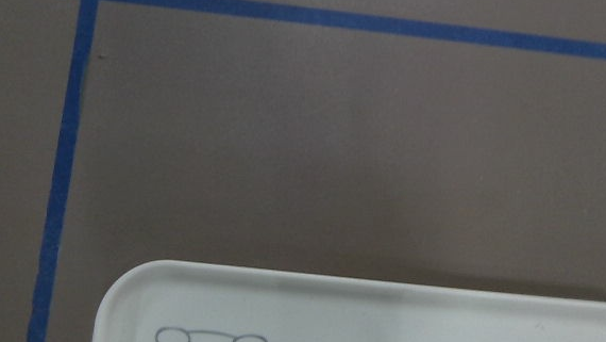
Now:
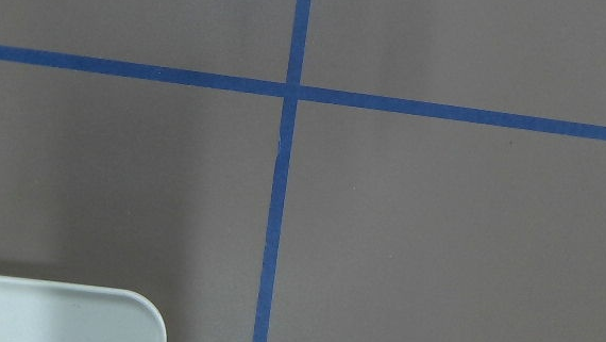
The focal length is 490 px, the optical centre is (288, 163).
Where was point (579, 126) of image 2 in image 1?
out of view
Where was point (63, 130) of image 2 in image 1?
[504, 117]
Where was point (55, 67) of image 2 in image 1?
[491, 48]
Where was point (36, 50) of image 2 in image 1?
[470, 29]
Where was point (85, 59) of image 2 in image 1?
[523, 38]
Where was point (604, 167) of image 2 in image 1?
out of view
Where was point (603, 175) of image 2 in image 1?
out of view
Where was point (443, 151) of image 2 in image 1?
out of view
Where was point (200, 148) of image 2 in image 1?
out of view
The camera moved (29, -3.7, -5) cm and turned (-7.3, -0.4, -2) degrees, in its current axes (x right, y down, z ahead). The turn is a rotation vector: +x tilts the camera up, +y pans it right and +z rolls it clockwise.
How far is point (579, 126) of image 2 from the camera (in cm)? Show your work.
Match in image 1: out of view, so can't triangulate
Depth by eye ~ 36.3 cm
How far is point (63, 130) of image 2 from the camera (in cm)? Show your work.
Match in image 1: (504, 117)
Lens distortion: small
Without the rotation = (504, 117) rotated by (7.3, 0.4, 2) degrees = (515, 61)
Parallax in x = 515 - 63 = 452 px
Pixels from centre = 515 - 288 = 227 px
Depth = (focal length * move right - pixels from centre * move ahead) / parallax = (490 * 29 - 227 * (-5)) / 452 = (14210 - (-1135)) / 452 = 15345 / 452 = 33.9 cm
